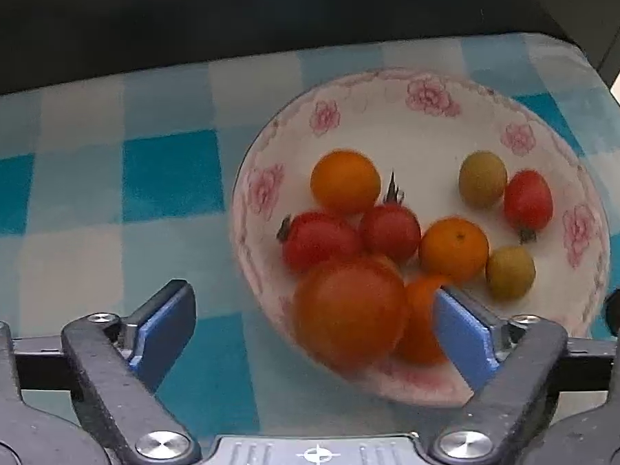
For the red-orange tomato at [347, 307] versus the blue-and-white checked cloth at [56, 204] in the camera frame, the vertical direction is down.
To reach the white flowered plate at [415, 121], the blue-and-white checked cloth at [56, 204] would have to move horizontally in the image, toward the right.
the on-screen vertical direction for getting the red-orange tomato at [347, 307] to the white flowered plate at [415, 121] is up
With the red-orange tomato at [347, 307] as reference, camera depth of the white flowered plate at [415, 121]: farther.
